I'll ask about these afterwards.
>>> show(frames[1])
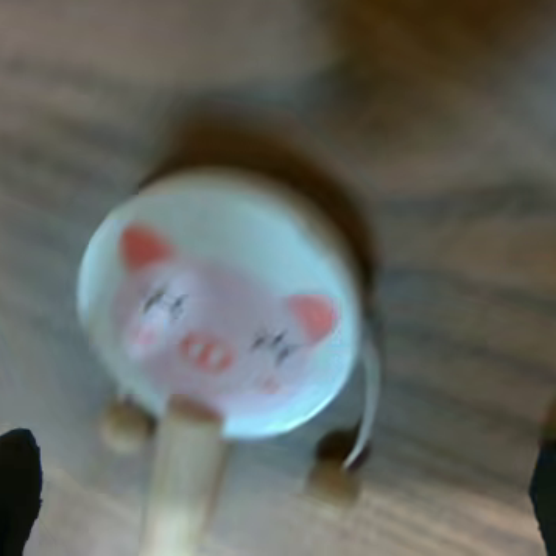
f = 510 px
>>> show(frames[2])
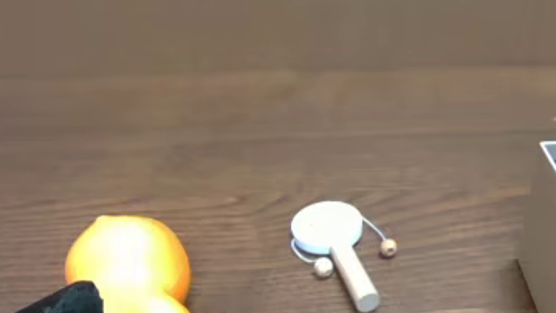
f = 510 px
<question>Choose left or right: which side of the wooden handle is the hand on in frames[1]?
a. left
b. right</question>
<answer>b</answer>
